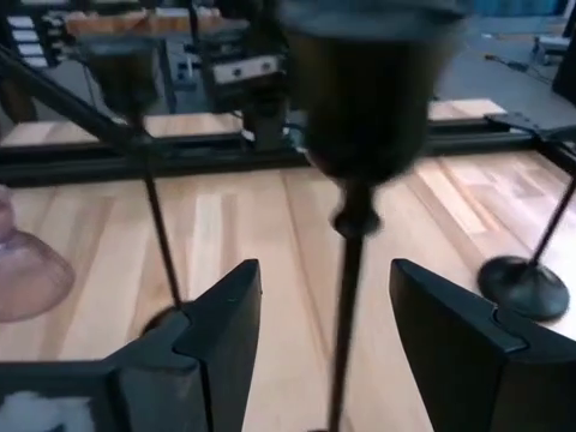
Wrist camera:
Please report the distance between the lens and point (x=423, y=180).
(A) 96.2 centimetres
(B) 45.6 centimetres
(C) 202.8 centimetres
(B) 45.6 centimetres

Depth of the black candlestick seen at (x=353, y=143) from the viewer?
(A) 6.8 centimetres
(B) 14.2 centimetres
(A) 6.8 centimetres

What's the extra depth of point (x=454, y=190) beyond point (x=95, y=305)?
(A) 5.9 centimetres
(B) 1.3 centimetres
(C) 12.9 centimetres
(D) 2.7 centimetres
(C) 12.9 centimetres

How far does the camera sit from point (x=321, y=335)?
(A) 28.8 centimetres
(B) 14.4 centimetres
(C) 57.3 centimetres
(A) 28.8 centimetres

